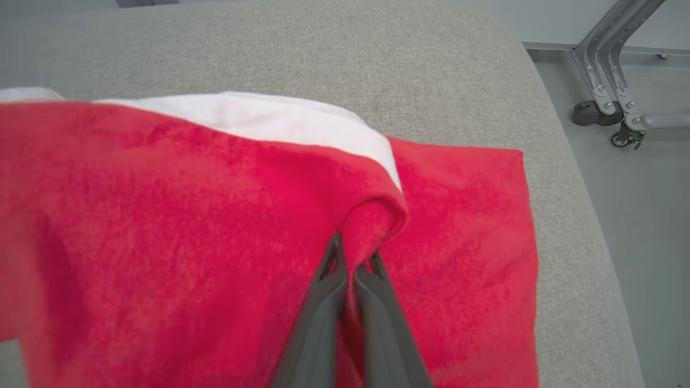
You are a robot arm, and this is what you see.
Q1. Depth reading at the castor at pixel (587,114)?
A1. 24.1 inches

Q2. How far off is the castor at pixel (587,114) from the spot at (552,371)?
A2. 29.4 inches

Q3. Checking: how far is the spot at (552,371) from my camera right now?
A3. 5.3 inches

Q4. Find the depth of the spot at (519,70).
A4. 8.4 inches

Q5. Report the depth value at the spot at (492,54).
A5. 8.7 inches

